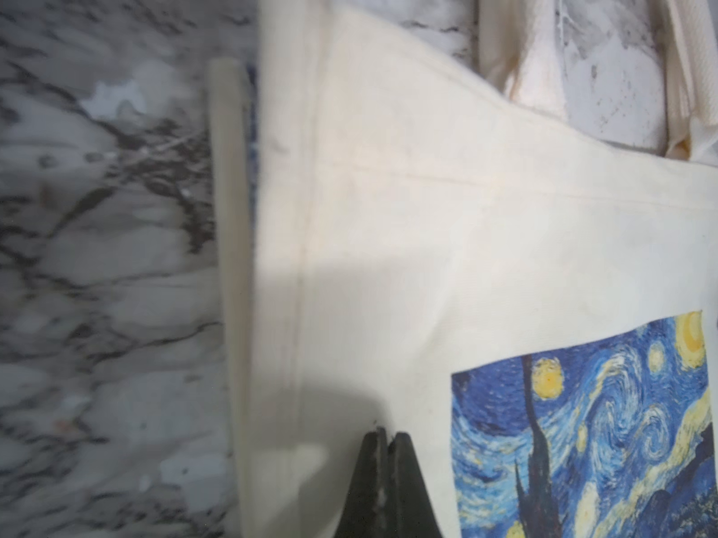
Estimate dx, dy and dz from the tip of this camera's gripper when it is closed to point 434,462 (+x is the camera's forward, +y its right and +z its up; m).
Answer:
(0.008, 0.019, -0.011)

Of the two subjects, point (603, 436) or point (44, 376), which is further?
point (603, 436)

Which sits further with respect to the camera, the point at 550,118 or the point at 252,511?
the point at 550,118

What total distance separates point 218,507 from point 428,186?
3.97 inches

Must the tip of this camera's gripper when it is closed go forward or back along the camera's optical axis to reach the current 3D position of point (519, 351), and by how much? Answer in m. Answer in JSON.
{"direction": "forward", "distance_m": 0.020}

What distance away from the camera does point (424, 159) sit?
0.087 meters

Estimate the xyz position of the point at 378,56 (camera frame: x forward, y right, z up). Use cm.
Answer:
(7.9, 0.5, 5.1)

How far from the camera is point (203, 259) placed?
0.271 feet

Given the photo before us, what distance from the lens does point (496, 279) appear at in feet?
0.349

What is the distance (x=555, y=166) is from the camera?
0.377 ft

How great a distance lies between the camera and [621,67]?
0.163 meters

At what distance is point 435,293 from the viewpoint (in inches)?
3.81

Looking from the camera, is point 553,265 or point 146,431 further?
point 553,265

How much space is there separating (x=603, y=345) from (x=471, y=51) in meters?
0.137

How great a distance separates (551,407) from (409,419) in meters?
0.070

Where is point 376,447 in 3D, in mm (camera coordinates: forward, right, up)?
(83, 5, -46)

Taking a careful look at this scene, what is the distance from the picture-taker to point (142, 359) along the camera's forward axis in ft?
0.255

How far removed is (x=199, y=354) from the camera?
0.082m

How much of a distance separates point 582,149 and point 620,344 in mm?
94

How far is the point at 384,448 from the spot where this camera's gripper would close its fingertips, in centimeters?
1.0

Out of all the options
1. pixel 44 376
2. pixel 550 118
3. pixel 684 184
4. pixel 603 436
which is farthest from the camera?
pixel 684 184

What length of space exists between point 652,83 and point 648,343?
0.493 feet

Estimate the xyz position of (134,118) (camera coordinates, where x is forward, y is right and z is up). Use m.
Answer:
(0.078, -0.054, 0.034)

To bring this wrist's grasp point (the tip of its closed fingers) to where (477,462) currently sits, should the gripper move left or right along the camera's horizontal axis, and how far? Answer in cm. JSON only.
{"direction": "right", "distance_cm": 3.7}

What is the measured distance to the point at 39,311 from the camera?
7.1 cm

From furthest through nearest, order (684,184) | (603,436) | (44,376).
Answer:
1. (684,184)
2. (603,436)
3. (44,376)

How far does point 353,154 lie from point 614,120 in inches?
6.65
